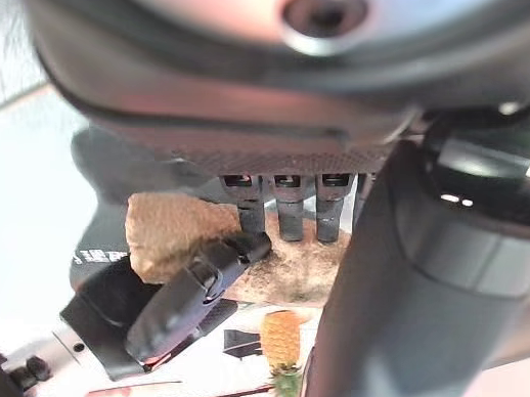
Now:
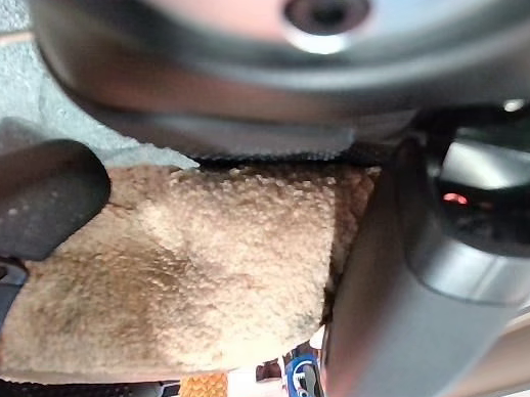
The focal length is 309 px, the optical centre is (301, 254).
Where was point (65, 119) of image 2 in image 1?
hidden
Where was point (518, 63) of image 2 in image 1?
on the gripper
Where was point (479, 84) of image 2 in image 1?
on the gripper
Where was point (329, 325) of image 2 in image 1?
on the gripper
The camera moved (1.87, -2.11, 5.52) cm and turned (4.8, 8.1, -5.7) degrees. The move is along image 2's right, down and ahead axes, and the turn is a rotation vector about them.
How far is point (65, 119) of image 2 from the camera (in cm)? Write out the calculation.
In image 1: hidden, so can't triangulate
Depth by eye ~ 53.5 cm
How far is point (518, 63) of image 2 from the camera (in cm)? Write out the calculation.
In image 1: it moves with the camera, so can't triangulate
Depth by eye ~ 4.2 cm
